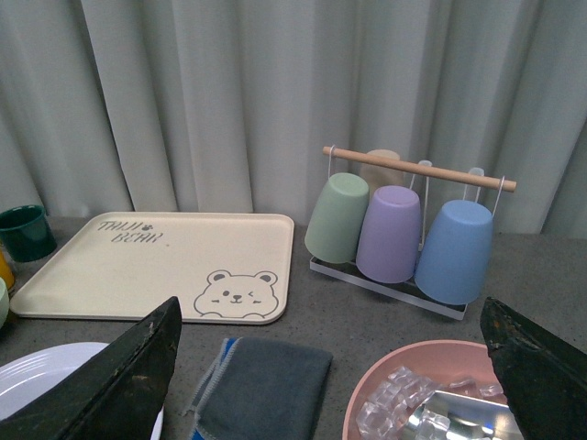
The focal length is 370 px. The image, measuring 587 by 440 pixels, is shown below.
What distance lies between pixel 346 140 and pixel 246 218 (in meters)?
0.236

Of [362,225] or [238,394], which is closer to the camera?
[238,394]

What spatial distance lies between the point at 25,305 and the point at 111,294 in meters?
0.116

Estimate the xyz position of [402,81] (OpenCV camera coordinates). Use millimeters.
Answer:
(164, -218, 552)

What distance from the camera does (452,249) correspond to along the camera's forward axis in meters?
0.403

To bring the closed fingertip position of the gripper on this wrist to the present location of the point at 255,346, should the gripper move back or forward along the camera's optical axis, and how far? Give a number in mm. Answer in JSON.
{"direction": "forward", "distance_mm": 315}

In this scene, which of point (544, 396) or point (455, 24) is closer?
point (544, 396)

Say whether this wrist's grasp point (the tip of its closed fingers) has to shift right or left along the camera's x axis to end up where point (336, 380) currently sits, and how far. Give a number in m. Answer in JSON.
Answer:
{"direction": "right", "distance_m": 0.039}

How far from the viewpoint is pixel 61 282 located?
0.550 m

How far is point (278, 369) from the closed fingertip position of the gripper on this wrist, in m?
0.321

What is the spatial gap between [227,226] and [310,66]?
0.314 metres

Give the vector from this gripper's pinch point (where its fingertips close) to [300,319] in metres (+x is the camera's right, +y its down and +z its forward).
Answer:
(0.001, 0.103, 0.382)

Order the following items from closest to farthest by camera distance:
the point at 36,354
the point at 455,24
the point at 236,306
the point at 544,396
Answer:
1. the point at 544,396
2. the point at 36,354
3. the point at 236,306
4. the point at 455,24

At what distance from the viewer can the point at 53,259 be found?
591 mm

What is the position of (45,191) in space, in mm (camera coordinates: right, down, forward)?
(-489, -66, 711)

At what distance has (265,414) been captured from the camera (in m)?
0.349

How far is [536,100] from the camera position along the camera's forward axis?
1.887 feet

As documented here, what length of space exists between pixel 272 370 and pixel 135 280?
28.0cm

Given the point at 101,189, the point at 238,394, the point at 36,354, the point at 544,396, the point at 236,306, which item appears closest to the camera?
the point at 544,396

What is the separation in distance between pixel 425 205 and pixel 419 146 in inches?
6.65

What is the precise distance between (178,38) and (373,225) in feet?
1.239

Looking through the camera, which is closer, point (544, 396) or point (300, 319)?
point (544, 396)

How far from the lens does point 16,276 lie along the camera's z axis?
0.570m

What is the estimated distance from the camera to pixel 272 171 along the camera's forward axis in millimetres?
655

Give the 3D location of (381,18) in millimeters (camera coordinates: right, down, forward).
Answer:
(128, -301, 530)

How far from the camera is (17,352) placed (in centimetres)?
44.3

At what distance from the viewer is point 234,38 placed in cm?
53.8
